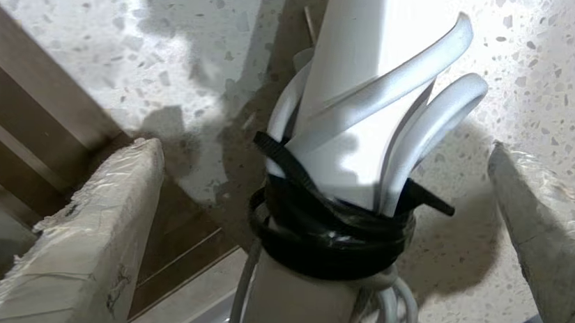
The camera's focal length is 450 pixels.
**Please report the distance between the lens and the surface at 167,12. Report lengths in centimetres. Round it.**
16

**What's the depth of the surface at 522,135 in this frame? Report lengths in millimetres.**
203

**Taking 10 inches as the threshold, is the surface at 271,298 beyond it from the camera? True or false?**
false

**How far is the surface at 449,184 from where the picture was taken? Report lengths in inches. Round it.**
8

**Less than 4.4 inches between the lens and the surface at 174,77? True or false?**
false

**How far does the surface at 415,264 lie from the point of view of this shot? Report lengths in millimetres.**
225

